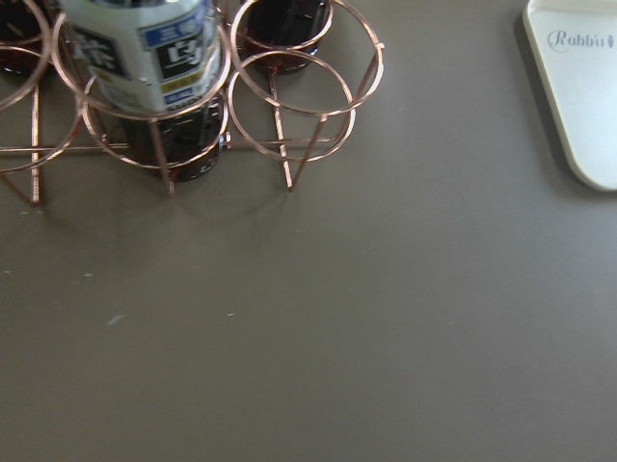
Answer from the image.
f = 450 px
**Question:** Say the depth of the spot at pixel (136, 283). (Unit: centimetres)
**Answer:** 32.8 centimetres

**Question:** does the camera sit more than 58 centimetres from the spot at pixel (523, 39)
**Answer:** no

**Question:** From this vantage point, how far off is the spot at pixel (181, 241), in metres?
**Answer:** 0.342 metres

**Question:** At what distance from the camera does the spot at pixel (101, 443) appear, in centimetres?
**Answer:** 29.7 centimetres

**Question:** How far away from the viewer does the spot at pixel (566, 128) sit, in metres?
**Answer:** 0.414 metres

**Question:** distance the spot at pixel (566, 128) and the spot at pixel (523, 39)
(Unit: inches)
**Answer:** 4.2 inches

